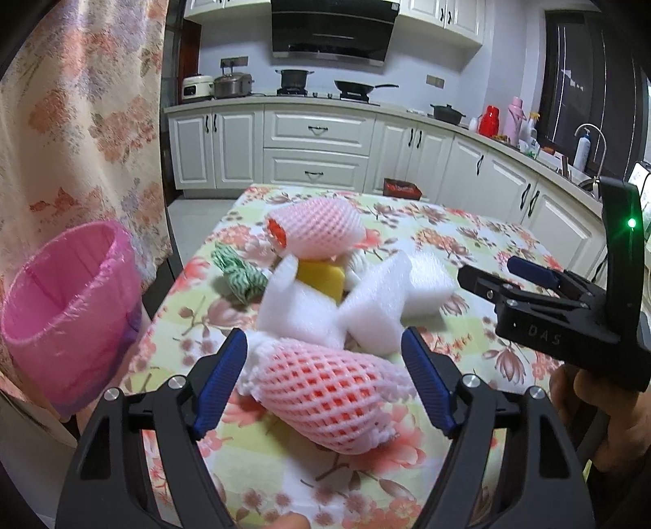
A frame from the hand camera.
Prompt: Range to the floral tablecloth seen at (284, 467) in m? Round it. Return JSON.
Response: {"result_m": 0.15}

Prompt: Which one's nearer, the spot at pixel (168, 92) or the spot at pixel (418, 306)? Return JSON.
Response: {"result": "spot at pixel (418, 306)"}

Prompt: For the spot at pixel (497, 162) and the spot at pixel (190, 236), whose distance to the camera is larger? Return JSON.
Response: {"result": "spot at pixel (190, 236)"}

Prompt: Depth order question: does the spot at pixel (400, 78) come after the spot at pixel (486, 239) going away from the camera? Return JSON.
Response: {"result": true}

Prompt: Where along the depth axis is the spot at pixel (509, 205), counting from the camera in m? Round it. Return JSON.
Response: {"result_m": 0.94}

